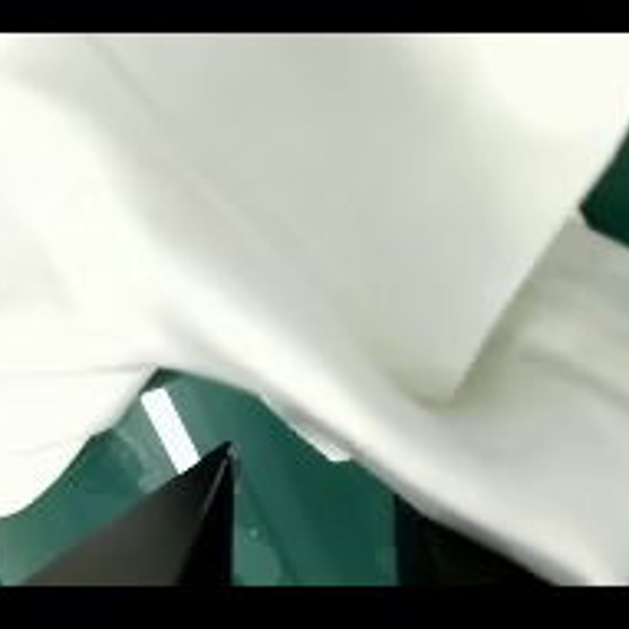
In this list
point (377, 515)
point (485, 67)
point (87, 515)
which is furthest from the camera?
point (87, 515)

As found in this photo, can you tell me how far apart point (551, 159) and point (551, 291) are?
0.058ft

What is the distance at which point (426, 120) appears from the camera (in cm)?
10.3

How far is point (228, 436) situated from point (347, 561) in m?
0.033

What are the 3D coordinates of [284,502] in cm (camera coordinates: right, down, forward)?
(-0.6, 3.7, 14.7)

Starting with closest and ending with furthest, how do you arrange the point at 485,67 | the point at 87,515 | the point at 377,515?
the point at 485,67
the point at 377,515
the point at 87,515

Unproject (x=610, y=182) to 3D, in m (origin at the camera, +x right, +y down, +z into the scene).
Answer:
(0.036, -0.016, 0.095)

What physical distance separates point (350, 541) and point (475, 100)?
0.274 feet

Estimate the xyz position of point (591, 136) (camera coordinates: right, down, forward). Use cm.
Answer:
(3.3, -2.1, 9.4)

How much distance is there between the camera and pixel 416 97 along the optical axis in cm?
10.3

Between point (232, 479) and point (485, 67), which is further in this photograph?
point (232, 479)

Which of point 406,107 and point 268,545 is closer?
point 406,107

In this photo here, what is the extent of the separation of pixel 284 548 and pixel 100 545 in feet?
0.159

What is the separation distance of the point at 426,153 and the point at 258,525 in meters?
0.086

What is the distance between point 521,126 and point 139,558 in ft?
0.262

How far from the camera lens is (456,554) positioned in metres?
0.115

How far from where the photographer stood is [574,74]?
3.62 inches

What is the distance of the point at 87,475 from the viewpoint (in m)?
0.179

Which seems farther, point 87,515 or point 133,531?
point 87,515

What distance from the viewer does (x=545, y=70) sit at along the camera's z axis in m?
0.093

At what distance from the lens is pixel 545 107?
95mm

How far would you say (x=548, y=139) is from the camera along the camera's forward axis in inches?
3.80

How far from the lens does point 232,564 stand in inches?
5.97
